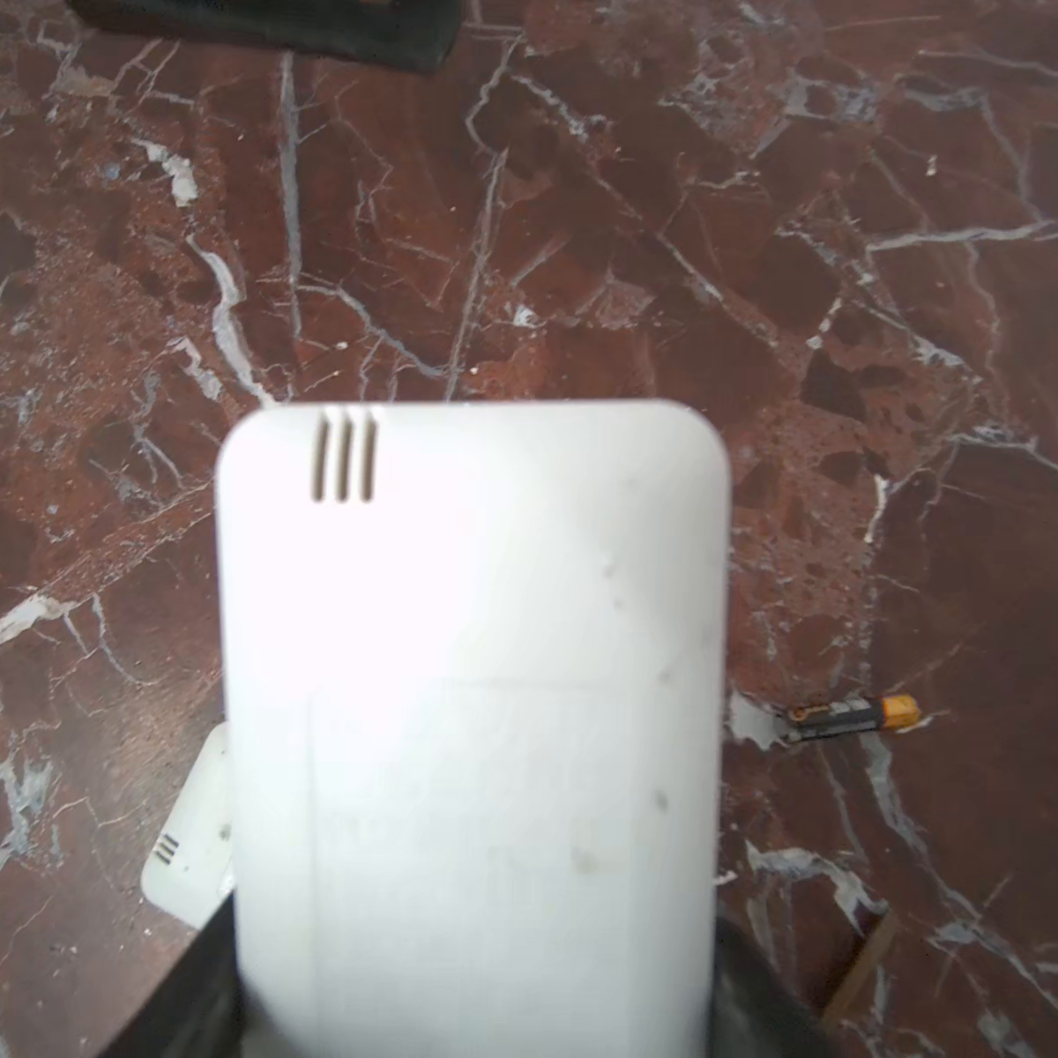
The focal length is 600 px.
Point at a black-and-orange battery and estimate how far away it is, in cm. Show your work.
Location: (859, 714)
Edge pixels: (784, 725), (919, 707)
Apparent size = √((919 - 784)² + (725 - 707)²) = 136 px
True size ≈ 4.2 cm
Depth = focal length × true size / apparent size = 600 × 4.2 / 136 = 18.5 cm
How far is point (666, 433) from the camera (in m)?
0.06
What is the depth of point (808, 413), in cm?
23.7
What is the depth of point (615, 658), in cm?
6.3
